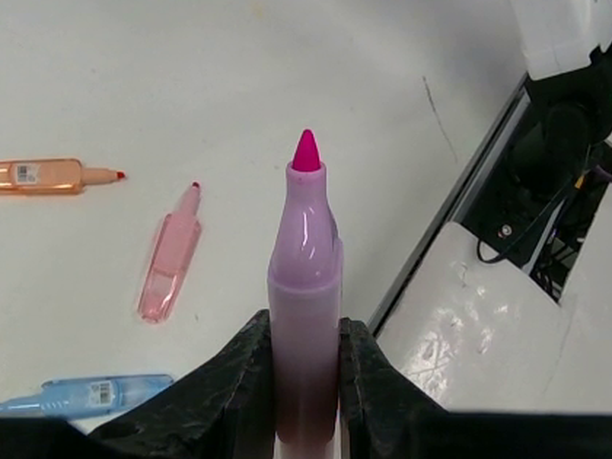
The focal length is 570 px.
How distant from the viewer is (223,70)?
1.701 feet

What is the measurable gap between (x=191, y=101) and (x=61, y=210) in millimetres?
143

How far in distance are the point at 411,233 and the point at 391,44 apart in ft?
0.684

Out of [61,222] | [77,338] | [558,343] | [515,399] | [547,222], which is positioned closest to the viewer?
[77,338]

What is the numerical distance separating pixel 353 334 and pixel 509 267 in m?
0.415

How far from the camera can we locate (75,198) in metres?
0.437

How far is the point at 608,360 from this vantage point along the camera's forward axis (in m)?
0.498

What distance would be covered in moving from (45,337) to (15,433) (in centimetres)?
39.6

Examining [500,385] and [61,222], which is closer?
[61,222]

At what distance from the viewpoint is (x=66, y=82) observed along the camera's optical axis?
0.475m

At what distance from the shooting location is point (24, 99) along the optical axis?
1.508 feet

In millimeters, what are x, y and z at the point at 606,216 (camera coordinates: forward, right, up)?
(566, 305, 13)

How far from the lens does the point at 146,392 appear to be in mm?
386

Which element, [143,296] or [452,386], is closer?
[143,296]

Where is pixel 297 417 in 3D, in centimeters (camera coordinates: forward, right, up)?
(10.7, -0.2, -3.6)

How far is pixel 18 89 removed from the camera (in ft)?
1.516

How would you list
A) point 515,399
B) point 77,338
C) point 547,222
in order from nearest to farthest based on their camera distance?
point 77,338 → point 515,399 → point 547,222

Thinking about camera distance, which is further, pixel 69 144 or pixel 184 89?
pixel 184 89

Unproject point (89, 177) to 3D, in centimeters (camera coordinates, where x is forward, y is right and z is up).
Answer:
(44.0, -16.2, 3.9)

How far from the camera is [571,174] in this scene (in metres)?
0.478

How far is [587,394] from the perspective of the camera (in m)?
0.479

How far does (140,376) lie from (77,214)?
131 mm

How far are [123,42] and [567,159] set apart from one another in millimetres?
387
